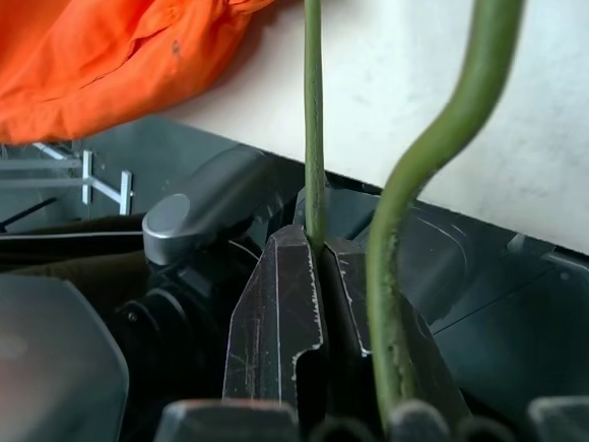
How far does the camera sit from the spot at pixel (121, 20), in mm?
191 millimeters

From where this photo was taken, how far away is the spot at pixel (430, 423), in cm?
5.3 centimeters

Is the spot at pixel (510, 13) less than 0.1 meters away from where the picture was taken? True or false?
true

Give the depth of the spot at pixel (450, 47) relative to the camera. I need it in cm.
12.0 centimeters

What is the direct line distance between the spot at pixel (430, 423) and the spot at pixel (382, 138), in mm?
105 millimeters

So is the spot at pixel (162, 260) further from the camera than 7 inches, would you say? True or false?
true

